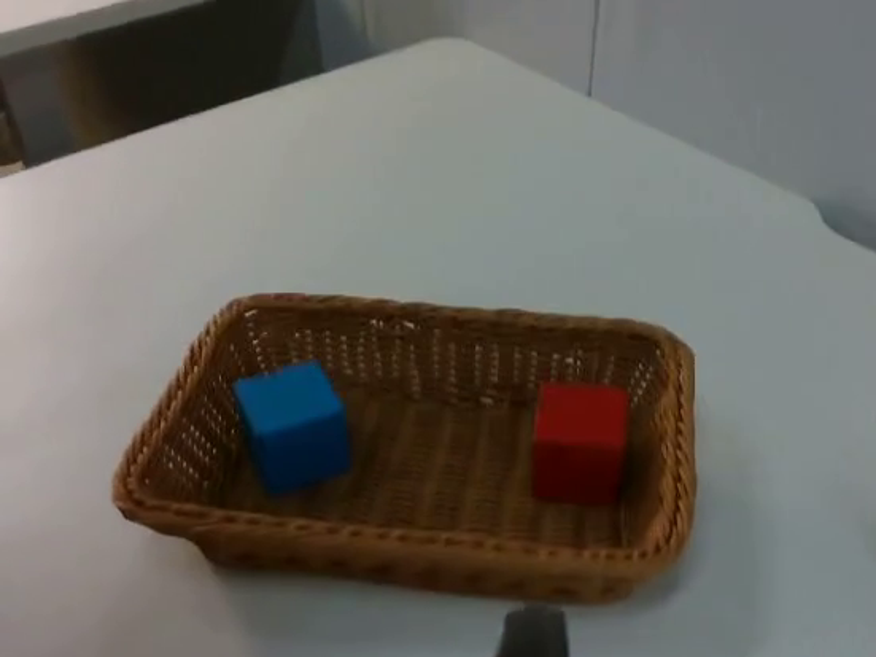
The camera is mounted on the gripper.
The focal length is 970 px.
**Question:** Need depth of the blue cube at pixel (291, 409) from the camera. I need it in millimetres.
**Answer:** The blue cube at pixel (291, 409) sits about 536 millimetres away.

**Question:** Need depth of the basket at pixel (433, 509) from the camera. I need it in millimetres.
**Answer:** The basket at pixel (433, 509) sits about 553 millimetres away.

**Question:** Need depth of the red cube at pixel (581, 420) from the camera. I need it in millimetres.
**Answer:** The red cube at pixel (581, 420) sits about 530 millimetres away.

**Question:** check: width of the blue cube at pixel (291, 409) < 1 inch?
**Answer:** no

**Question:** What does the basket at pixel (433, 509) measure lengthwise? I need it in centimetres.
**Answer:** It comes to about 29.4 centimetres.

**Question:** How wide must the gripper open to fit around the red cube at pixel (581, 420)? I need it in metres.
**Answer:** The red cube at pixel (581, 420): about 0.048 metres.

